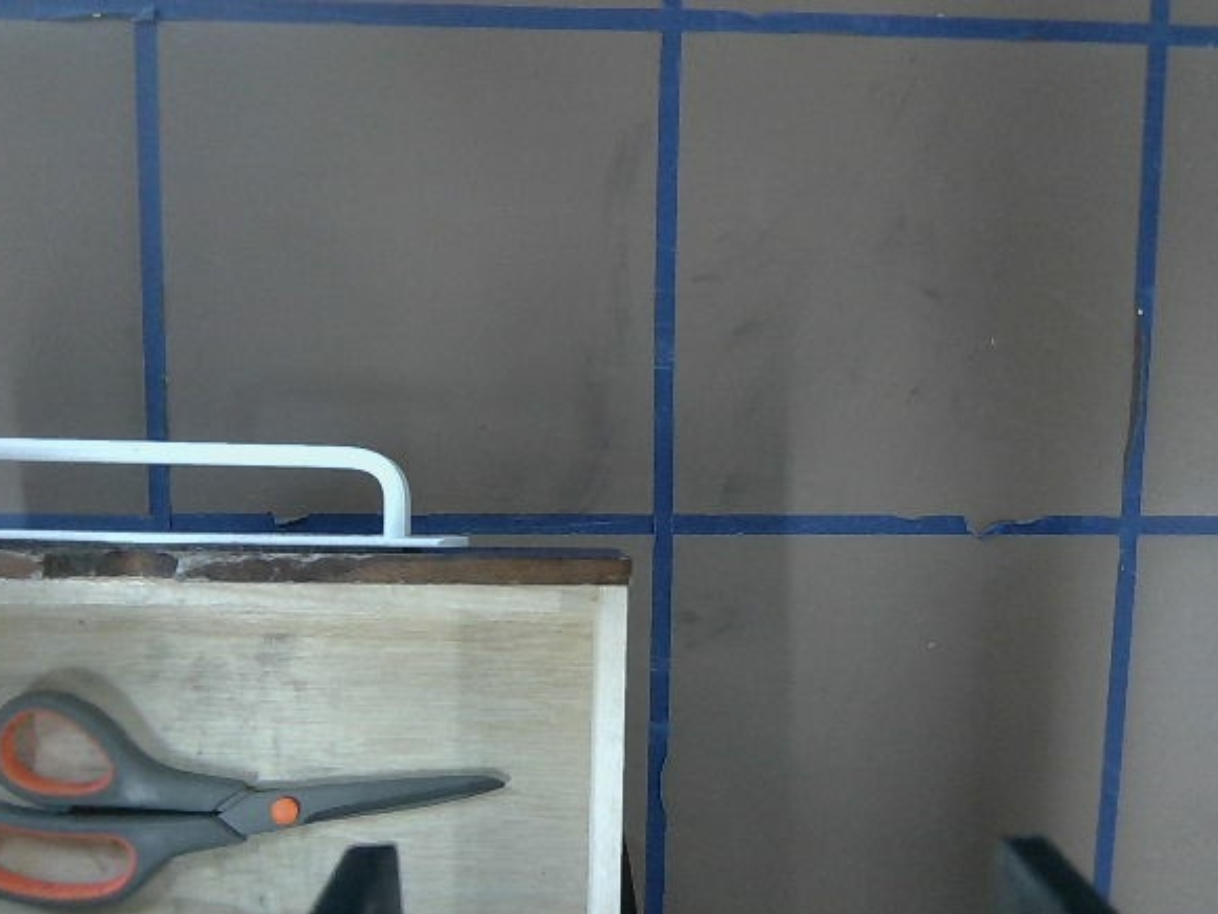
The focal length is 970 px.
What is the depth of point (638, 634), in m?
0.490
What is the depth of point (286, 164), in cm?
45.8
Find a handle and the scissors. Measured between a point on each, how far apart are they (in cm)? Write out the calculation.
Handle: pixel (32, 858), depth ≈ 35.9 cm
Scissors: pixel (116, 816), depth ≈ 35.7 cm
Gap across the image ≈ 3.7 cm
Depth gap = 35.9 - 35.7 = 0.2 cm
Total distance = √(gap across the image² + depth gap²) = √(3.7² + 0.2²) = 3.7 cm
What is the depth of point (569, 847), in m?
0.373
